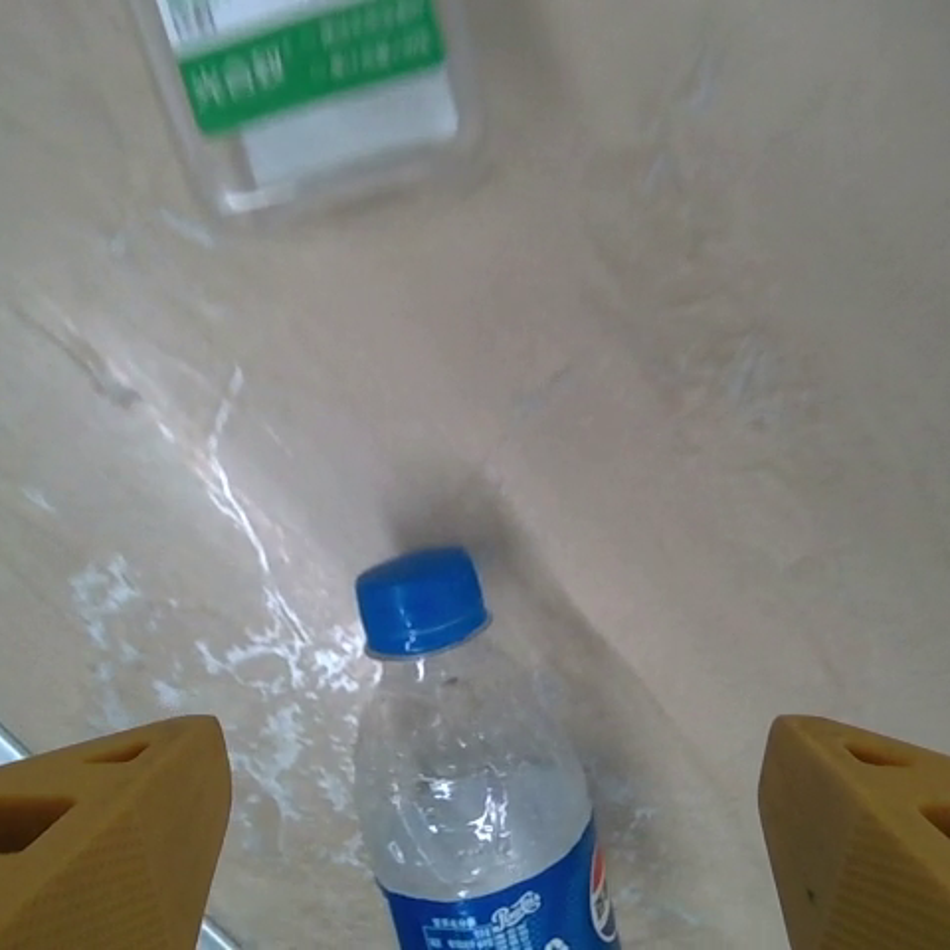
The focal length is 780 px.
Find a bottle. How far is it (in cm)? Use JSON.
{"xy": [470, 782], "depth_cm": 17.9}
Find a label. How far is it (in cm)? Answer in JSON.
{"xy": [254, 60], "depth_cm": 15.3}
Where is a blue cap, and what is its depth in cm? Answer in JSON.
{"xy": [422, 604], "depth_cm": 18.0}
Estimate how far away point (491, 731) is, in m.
0.186
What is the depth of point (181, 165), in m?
0.196
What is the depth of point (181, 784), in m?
0.081
